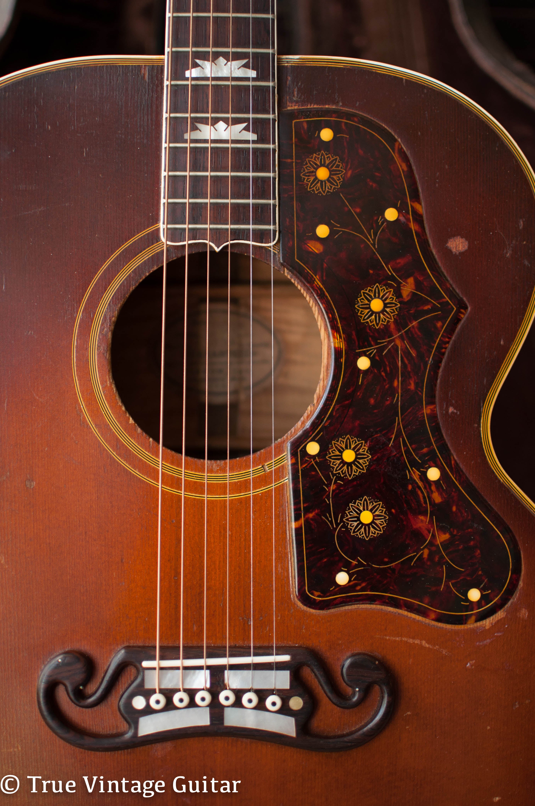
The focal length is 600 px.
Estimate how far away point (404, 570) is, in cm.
25.9
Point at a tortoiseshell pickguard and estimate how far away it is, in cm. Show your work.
Position in the image: (385, 396)
Edge pixels: (337, 114), (417, 613)
Size in the image = √((417 − 337)² + (613 − 114)²) = 505 px
Actual size ≈ 22.3 cm
Depth = focal length × actual size / size in the image = 600 × 22.3 / 505 = 26.5 cm
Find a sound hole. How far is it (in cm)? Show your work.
Position in the image: (285, 355)
Edge pixels: (111, 352), (321, 359)
Size in the image = √((321 − 111)² + (359 − 352)²) = 210 px
Actual size ≈ 12.2 cm
Depth = focal length × actual size / size in the image = 600 × 12.2 / 210 = 34.9 cm
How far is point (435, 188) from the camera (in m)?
0.270
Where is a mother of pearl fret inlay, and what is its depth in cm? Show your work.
Position in the image: (221, 68)
Edge pixels: (186, 70), (255, 70)
Size in the image = 255 − 186 = 69 px
Actual size ≈ 3.1 cm
Depth = focal length × actual size / size in the image = 600 × 3.1 / 69 = 27.0 cm
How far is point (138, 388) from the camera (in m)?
0.335
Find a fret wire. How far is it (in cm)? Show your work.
Position in the image: (222, 173)
Edge pixels: (169, 173), (275, 174)
Size in the image = √((275 − 169)² + (174 − 173)²) = 106 px
Actual size ≈ 4.7 cm
Depth = focal length × actual size / size in the image = 600 × 4.7 / 106 = 26.6 cm
